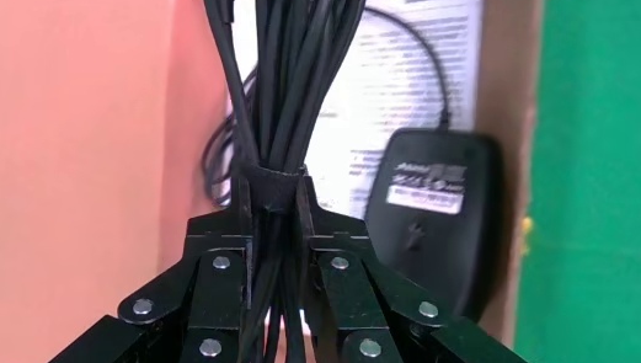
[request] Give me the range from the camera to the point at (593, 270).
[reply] 9.1 in
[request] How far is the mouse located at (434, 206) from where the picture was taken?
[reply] 9.2 in
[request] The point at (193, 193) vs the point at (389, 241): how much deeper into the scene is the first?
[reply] 2.6 in
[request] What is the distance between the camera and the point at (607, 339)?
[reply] 9.0 in
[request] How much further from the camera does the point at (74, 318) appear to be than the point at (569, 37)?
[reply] 3.7 in
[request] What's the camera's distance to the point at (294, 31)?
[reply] 5.5 in
